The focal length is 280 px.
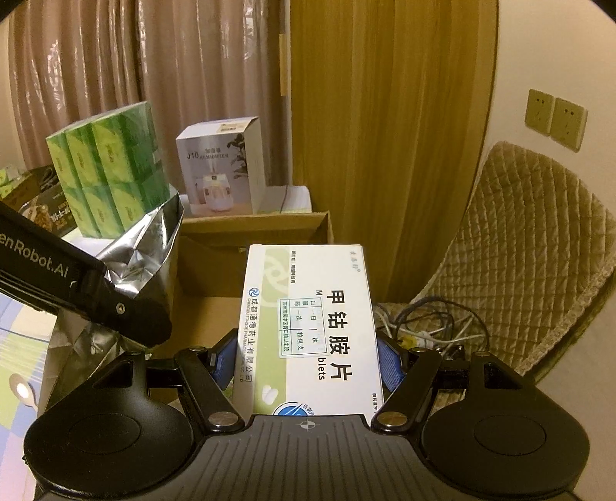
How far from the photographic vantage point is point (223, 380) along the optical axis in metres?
0.101

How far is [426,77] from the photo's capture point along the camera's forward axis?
0.504m

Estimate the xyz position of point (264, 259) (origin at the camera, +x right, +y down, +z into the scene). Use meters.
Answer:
(-0.023, -0.004, 0.152)

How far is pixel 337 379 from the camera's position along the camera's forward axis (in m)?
0.112

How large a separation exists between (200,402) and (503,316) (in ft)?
1.995

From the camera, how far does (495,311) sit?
1.687 ft

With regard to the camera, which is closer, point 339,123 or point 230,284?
point 230,284

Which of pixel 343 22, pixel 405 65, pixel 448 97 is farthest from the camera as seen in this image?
pixel 448 97

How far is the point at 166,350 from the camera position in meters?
0.316

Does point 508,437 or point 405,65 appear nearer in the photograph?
point 508,437

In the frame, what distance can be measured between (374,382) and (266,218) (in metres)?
0.238

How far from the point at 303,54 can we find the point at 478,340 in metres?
0.720

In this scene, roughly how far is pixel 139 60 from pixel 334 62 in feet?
3.874

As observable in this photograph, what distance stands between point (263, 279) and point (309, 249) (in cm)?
3.1

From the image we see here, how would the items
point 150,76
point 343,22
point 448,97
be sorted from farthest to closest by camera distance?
point 150,76, point 448,97, point 343,22

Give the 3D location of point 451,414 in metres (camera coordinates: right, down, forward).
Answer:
(0.034, 0.035, 0.055)

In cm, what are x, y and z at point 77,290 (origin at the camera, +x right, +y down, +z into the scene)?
(-8.7, 0.9, 8.3)

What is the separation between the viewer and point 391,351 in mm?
108

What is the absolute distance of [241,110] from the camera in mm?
1229

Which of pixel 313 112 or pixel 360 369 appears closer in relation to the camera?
pixel 360 369

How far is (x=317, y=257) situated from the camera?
0.153 m

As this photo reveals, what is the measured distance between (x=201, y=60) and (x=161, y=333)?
143.8 cm

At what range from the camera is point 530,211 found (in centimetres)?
42.2
